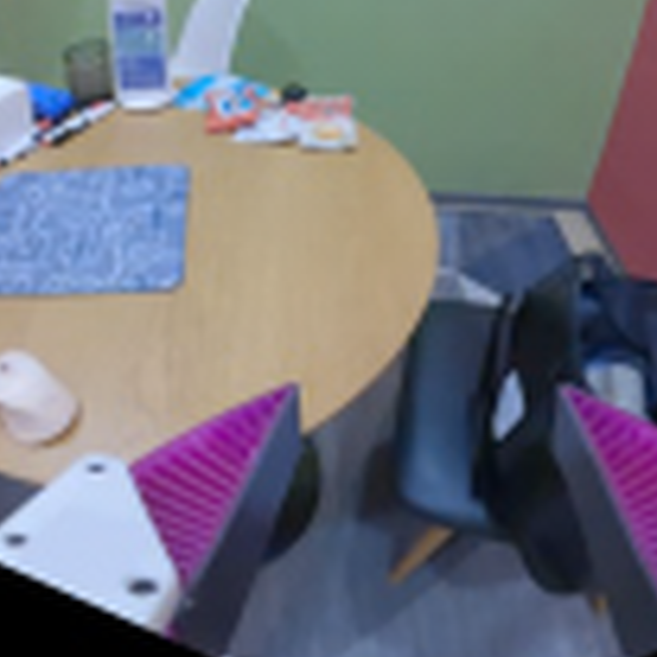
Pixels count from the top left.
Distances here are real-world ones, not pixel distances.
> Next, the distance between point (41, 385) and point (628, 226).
Straight line: 178.5 centimetres.
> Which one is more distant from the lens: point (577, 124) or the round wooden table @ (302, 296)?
It's point (577, 124).
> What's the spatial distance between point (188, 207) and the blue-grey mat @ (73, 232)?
About 15.5 centimetres apart.
